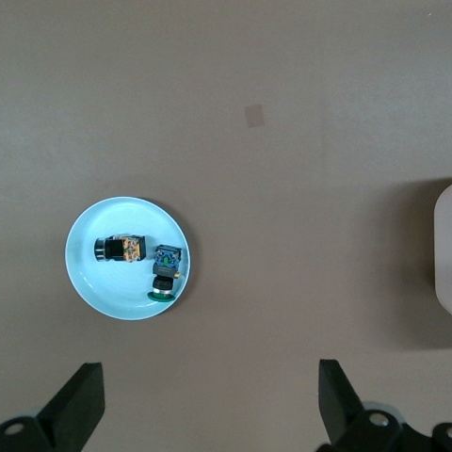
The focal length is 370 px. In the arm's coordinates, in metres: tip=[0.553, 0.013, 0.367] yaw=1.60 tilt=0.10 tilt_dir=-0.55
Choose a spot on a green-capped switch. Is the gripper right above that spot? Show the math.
Green-capped switch: pixel (165, 273)
Going straight down, the gripper lands at: (243, 229)
Error right in the image ≈ -0.112 m
Error up in the image ≈ -0.059 m
Image right, in the arm's axes = (cos(yaw), sin(yaw)) = (cos(1.60), sin(1.60)) = (-0.029, 1.000)
Image up, in the arm's axes = (-sin(yaw), cos(yaw)) = (-1.000, -0.029)
Move = error right * image right + error up * image up = -0.112 * (-0.029, 1.000) + (-0.059) * (-1.000, -0.029) = (0.062, -0.110) m
New position = tip + move = (0.553, 0.013) + (0.062, -0.110) = (0.615, -0.097) m
Length of the move = sqrt(0.062^2 + (-0.110)^2) = 0.126 m
Lined up (within 0.02 m)? 0.126 >= 0.02, so no
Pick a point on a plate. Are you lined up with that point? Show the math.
Plate: pixel (112, 291)
Going straight down, the gripper lands at: (243, 229)
Error right in the image ≈ -0.200 m
Error up in the image ≈ -0.092 m
Image right, in the arm's axes = (cos(yaw), sin(yaw)) = (cos(1.60), sin(1.60)) = (-0.029, 1.000)
Image up, in the arm's axes = (-sin(yaw), cos(yaw)) = (-1.000, -0.029)
Move = error right * image right + error up * image up = -0.200 * (-0.029, 1.000) + (-0.092) * (-1.000, -0.029) = (0.098, -0.197) m
New position = tip + move = (0.553, 0.013) + (0.098, -0.197) = (0.651, -0.184) m
Length of the move = sqrt(0.098^2 + (-0.197)^2) = 0.220 m
Lined up (within 0.02 m)? 0.220 >= 0.02, so no
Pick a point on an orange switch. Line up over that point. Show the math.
Orange switch: pixel (118, 249)
Going straight down, the gripper lands at: (243, 229)
Error right in the image ≈ -0.175 m
Error up in the image ≈ -0.021 m
Image right, in the arm's axes = (cos(yaw), sin(yaw)) = (cos(1.60), sin(1.60)) = (-0.029, 1.000)
Image up, in the arm's axes = (-sin(yaw), cos(yaw)) = (-1.000, -0.029)
Move = error right * image right + error up * image up = -0.175 * (-0.029, 1.000) + (-0.021) * (-1.000, -0.029) = (0.026, -0.174) m
New position = tip + move = (0.553, 0.013) + (0.026, -0.174) = (0.579, -0.161) m
Length of the move = sqrt(0.026^2 + (-0.174)^2) = 0.176 m
Lined up before moving (within 0.02 m)? 0.176 >= 0.02, so no
